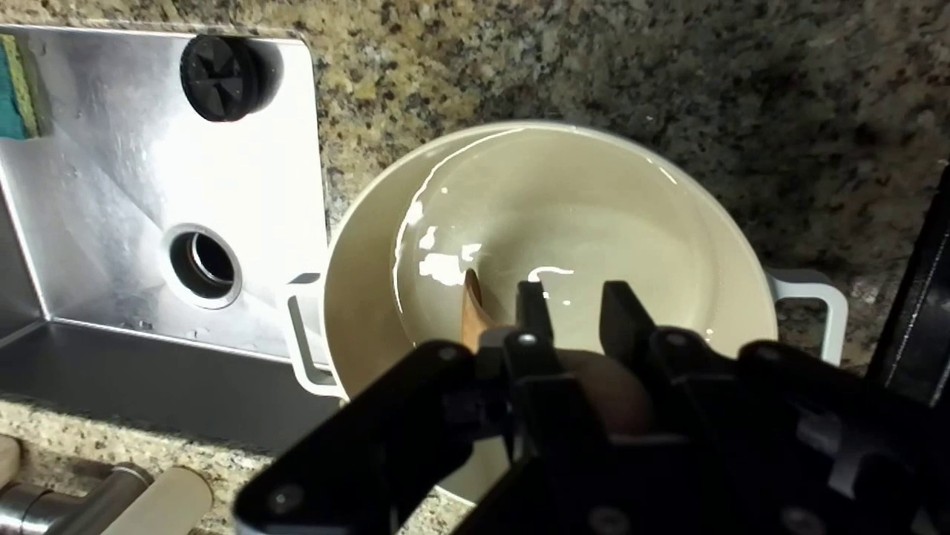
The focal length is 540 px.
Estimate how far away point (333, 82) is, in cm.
37.3
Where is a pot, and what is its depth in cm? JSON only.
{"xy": [549, 203], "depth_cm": 36.2}
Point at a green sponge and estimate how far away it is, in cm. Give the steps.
Position in the image: (18, 116)
Edge pixels: (19, 53), (19, 139)
Size in the image = 139 - 53 = 86 px
Physical size: about 9.4 cm
Depth = focal length * physical size / size in the image = 540 * 9.4 / 86 = 59.0 cm
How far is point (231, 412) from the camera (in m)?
0.601
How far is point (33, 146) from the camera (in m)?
0.655
